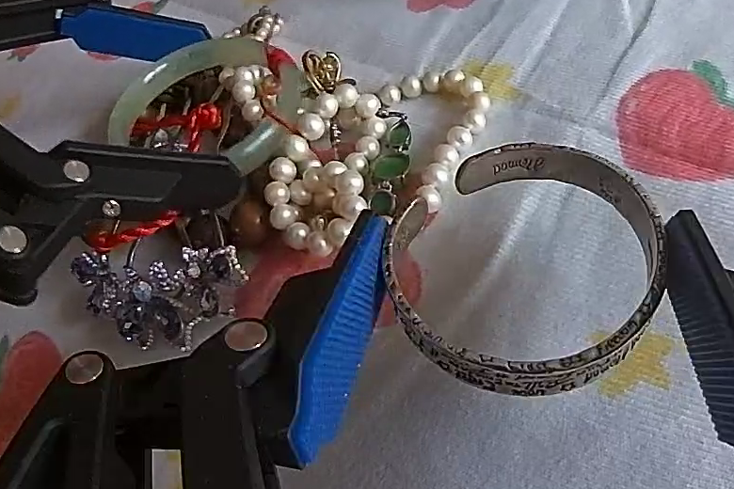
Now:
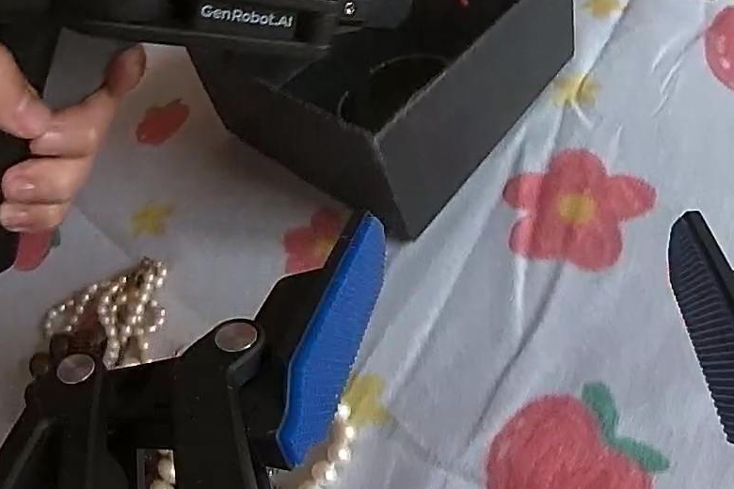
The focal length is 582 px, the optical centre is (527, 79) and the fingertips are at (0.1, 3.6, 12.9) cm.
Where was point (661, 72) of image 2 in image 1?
out of view
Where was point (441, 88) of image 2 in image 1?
out of view
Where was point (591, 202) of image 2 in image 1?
out of view
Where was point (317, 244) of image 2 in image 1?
out of view
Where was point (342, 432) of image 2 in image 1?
[478, 101]
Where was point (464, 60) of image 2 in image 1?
out of view
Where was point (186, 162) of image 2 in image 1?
out of view
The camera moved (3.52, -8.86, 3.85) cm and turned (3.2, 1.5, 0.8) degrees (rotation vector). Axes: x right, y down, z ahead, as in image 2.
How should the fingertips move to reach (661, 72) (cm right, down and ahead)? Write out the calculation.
In image 1: out of view, so can't triangulate
Depth ≈ 26.9 cm
Right of the camera = (x − centre x) × depth ÷ focal length = (661 − 527) × 26.9 ÷ 582 = 6.2 cm
Down from the camera = (y − centre y) × depth ÷ focal length = (72 − 79) × 26.9 ÷ 582 = -0.3 cm
Offset = (right, down, depth) − fingertips = (6.2, -0.3, 26.9) − (0.1, 3.6, 12.9) = (6.1, -3.9, 14.0) cm
Is that point where the fingertips would close? no
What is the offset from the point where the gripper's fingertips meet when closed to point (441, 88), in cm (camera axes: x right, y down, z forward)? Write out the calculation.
In image 1: out of view, so can't triangulate
Depth ≈ 19.2 cm
Right of the camera = (x − centre x) × depth ÷ focal length = (441 − 527) × 19.2 ÷ 582 = -2.8 cm
Down from the camera = (y − centre y) × depth ÷ focal length = (88 − 79) × 19.2 ÷ 582 = 0.3 cm
Offset = (right, down, depth) − fingertips = (-2.8, 0.3, 19.2) − (0.1, 3.6, 12.9) = (-2.9, -3.3, 6.3) cm
Is that point where the fingertips would close? no
